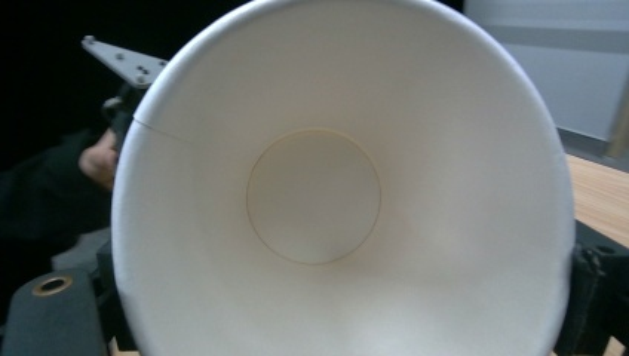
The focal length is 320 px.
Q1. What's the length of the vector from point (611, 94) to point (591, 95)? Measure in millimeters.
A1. 62 mm

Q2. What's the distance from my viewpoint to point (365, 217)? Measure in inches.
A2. Roughly 4 in.

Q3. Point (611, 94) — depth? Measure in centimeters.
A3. The depth is 119 cm.

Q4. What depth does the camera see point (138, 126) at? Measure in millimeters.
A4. Maybe 65 mm.

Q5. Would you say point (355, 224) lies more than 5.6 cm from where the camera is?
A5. yes

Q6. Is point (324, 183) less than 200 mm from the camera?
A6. yes

